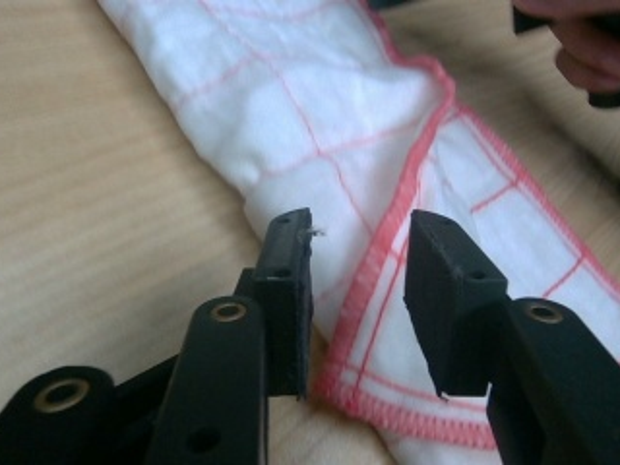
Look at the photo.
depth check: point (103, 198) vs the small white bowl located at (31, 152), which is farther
Can't see any small white bowl.
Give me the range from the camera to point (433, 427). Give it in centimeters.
~12.8 cm.
